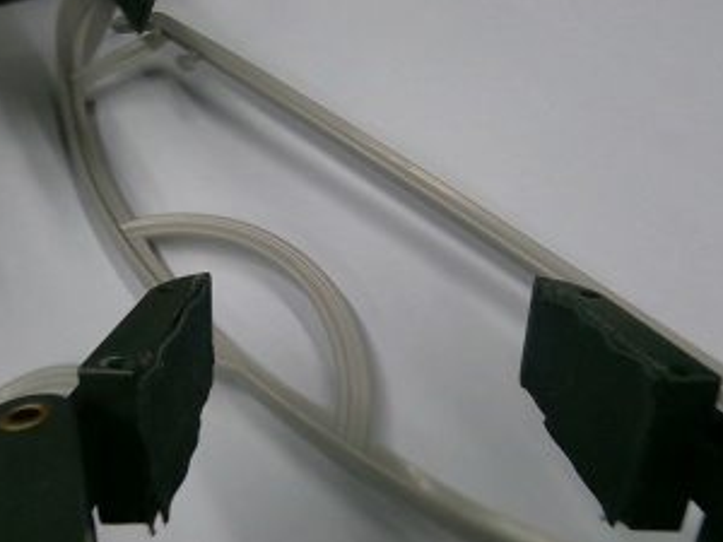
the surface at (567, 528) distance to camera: 0.149 m
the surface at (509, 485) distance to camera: 0.154 m
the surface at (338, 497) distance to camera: 0.149 m
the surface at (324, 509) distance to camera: 0.147 m
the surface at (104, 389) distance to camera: 0.065 m
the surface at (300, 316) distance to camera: 0.184 m
